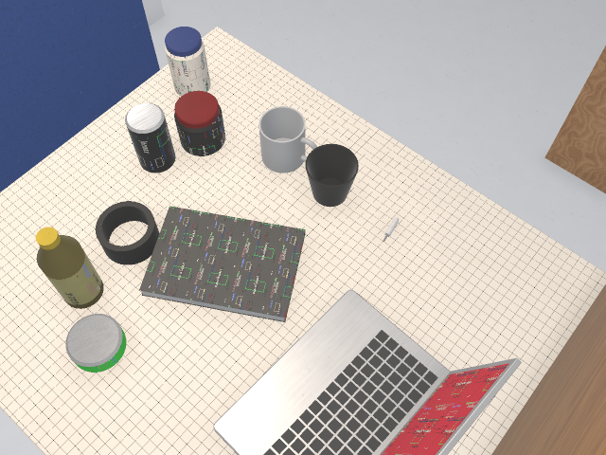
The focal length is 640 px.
Find the distance between pixel (505, 12) and the camera. No need to be exact.
The camera is 2.53 metres from pixel (505, 12).
Quick one: depth of the cup near (331, 172)? No need to be exact.
Roughly 1.16 metres from the viewpoint.
How far away does the book near (224, 263) sit from the point where this was shot? No need to be exact.
Depth: 1.06 metres.
Q: distance between the book near (224, 263) and the mug near (283, 130)? No need to be exact.
Roughly 0.29 metres.
The cup near (331, 172) and the jar near (187, 60): distance? No need to be exact.
Straight line: 0.33 metres.
